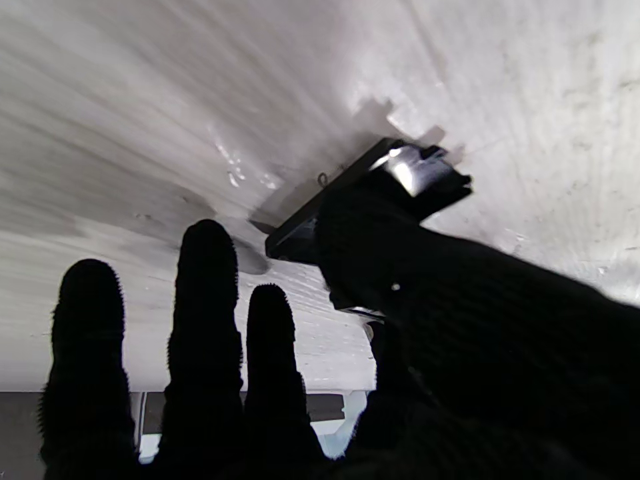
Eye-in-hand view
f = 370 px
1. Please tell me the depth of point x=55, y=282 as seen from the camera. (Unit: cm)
12.8 centimetres.
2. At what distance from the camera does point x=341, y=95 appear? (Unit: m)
0.077 metres.
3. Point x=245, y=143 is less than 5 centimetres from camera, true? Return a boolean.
False
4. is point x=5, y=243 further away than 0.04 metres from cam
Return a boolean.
True
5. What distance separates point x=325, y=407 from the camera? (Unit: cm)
81.5 centimetres.
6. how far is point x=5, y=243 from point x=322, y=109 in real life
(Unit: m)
0.102 metres.
